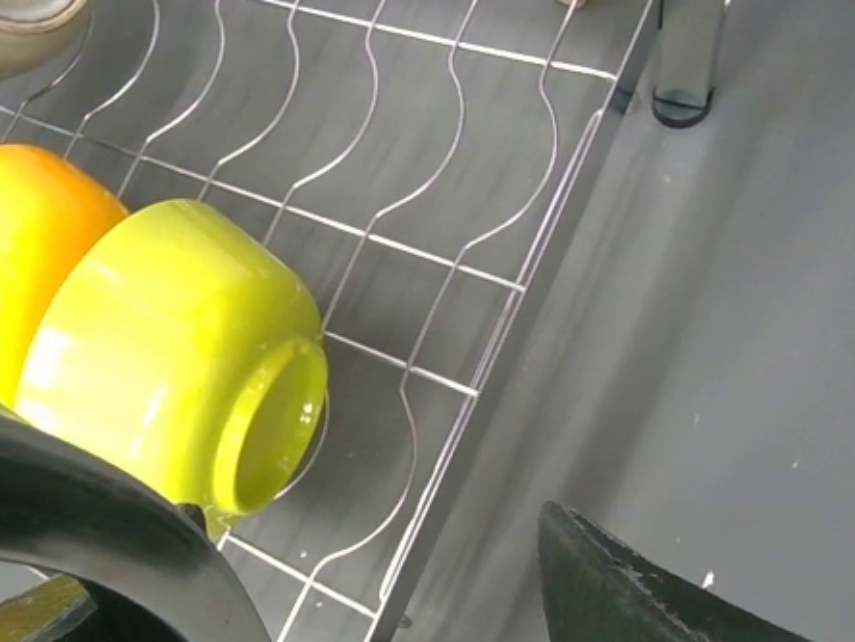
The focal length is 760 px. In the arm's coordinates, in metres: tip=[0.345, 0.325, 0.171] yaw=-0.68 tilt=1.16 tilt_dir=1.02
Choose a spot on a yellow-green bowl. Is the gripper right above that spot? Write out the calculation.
Yellow-green bowl: at (160, 353)
Going straight down, the gripper lands at: (485, 573)
Offset right in the image ≈ -0.061 m
Offset up in the image ≈ 0.046 m
Image right, in the arm's axes = (cos(yaw), sin(yaw)) = (cos(-0.68), sin(-0.68)) = (0.778, -0.629)
Image up, in the arm's axes = (-sin(yaw), cos(yaw)) = (0.629, 0.778)
Move = offset right · image right + offset up · image up = -0.061 · (0.778, -0.629) + 0.046 · (0.629, 0.778) = (-0.019, 0.074) m
Goal = tip + move = (0.345, 0.325) + (-0.019, 0.074) = (0.326, 0.399) m
Distance to move = √((-0.019)² + 0.074²) = 0.076 m
Lined up (within 0.02 m)? 0.076 ≥ 0.02, so no
